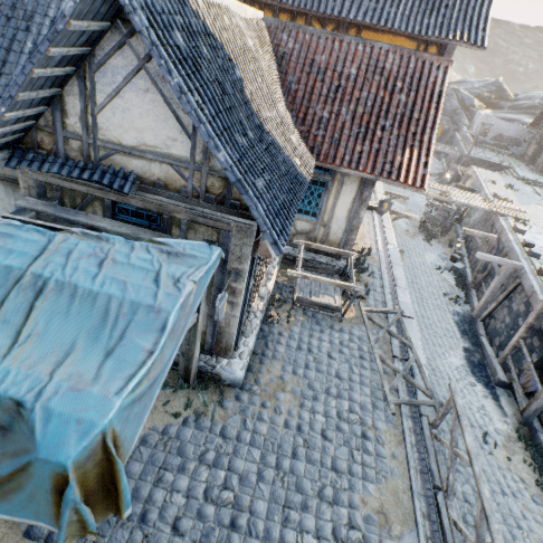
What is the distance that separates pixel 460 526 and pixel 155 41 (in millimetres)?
7844

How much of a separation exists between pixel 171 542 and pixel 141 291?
11.5 ft

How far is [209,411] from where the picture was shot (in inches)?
266

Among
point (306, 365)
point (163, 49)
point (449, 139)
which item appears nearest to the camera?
point (163, 49)

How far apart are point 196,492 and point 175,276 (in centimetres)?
340

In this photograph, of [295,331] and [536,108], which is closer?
[295,331]

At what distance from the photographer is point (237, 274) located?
613cm

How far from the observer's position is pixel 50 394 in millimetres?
3111

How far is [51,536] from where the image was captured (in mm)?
4928

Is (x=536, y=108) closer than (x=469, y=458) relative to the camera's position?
No

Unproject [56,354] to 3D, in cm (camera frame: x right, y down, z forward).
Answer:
(-208, 79, 355)

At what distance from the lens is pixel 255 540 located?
532 centimetres

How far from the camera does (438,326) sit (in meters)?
15.5

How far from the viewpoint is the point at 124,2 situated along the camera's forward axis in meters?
3.73

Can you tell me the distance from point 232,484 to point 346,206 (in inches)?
295

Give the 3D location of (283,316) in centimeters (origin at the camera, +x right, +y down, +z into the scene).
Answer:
(30, 113, 925)

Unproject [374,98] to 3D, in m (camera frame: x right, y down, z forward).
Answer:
(2.88, -4.82, 9.61)

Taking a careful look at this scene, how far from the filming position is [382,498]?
6104 millimetres

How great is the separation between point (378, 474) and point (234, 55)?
26.2ft

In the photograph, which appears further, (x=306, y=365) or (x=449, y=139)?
(x=449, y=139)

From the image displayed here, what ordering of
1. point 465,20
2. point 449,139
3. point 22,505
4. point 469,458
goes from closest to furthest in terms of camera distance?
point 22,505
point 469,458
point 465,20
point 449,139

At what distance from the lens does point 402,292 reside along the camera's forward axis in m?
11.0

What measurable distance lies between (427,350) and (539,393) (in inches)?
147
